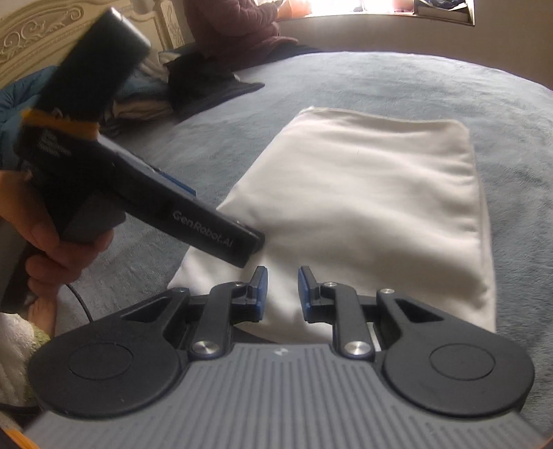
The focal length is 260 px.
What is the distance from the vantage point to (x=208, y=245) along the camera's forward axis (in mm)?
156

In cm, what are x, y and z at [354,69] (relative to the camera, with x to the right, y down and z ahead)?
(19.9, -42.3, 63.7)

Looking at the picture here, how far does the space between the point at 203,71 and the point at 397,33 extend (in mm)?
1259

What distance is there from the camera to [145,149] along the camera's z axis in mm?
501

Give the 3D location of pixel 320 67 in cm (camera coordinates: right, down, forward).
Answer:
(11.1, -46.6, 70.4)

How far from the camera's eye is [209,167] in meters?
0.397

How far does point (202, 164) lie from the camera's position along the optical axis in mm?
408

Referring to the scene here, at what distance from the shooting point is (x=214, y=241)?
0.515 feet

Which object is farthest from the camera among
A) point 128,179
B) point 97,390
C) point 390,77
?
point 390,77

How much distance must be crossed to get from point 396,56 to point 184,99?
2.325ft

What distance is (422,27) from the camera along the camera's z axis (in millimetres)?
1061

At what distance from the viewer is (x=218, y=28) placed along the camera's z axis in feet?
2.499

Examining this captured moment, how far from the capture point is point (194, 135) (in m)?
0.496

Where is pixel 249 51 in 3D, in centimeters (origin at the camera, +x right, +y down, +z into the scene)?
(-13.8, -65.8, 87.2)

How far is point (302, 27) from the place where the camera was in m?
1.381

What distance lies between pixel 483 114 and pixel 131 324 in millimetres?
602

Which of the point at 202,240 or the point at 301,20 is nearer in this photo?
the point at 202,240

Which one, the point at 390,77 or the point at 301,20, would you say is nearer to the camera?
the point at 390,77

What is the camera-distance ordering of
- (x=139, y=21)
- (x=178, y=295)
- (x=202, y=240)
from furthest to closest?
1. (x=139, y=21)
2. (x=202, y=240)
3. (x=178, y=295)

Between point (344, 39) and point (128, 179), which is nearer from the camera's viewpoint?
point (128, 179)

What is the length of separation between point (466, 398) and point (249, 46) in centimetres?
111.4

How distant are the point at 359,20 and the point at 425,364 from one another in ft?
5.765

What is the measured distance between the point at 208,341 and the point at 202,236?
0.323ft
